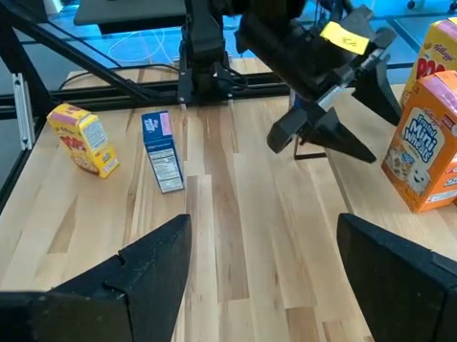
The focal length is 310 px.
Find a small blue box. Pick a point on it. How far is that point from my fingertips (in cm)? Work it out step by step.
Where the fingertips would meet: at (268, 225), depth ≈ 10.9 cm
Small blue box: at (159, 143), depth ≈ 45.8 cm
Ahead = object depth - fingertip depth = 45.8 - 10.9 = 34.9 cm
Right of the fingertips ≈ -12.7 cm
Down from the fingertips ≈ -6.2 cm
Distance = √(ahead² + right² + down²) = √(34.9² + (-12.7)² + (-6.2)²) = 37.7 cm
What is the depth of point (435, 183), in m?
0.287
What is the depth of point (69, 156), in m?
0.610
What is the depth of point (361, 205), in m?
0.337
